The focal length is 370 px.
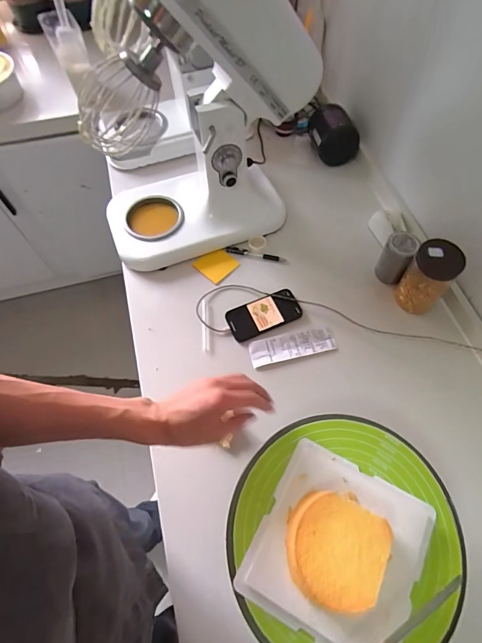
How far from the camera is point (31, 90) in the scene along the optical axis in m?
1.191

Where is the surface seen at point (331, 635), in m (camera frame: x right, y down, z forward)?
(0.100, 0.341, 0.406)

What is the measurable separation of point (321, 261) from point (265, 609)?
63.1 cm

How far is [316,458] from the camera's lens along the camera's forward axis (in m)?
0.493

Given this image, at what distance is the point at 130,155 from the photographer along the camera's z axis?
95.6 cm

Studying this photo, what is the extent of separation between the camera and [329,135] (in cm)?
89.5

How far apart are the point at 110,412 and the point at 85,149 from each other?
1.021m

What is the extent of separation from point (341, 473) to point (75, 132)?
3.797ft

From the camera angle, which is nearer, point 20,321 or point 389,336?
point 389,336

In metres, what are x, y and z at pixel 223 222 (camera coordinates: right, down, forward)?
(-0.034, -0.217, 0.806)

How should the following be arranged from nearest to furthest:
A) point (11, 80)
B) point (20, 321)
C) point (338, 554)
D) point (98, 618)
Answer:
1. point (98, 618)
2. point (338, 554)
3. point (11, 80)
4. point (20, 321)

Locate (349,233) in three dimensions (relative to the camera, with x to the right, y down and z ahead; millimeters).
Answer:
(258, -210, 847)

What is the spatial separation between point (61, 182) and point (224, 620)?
126.4 cm

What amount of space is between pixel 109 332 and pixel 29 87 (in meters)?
0.928

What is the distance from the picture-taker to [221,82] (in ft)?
2.056

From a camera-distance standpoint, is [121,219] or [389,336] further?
[121,219]

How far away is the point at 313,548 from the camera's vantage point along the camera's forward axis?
404 millimetres

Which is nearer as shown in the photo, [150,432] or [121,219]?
[150,432]

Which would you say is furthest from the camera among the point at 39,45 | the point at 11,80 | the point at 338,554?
the point at 39,45

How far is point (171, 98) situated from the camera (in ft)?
3.493

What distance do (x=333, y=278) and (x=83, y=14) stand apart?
1212 millimetres

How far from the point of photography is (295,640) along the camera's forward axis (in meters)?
0.420

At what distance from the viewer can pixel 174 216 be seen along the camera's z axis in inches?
32.93
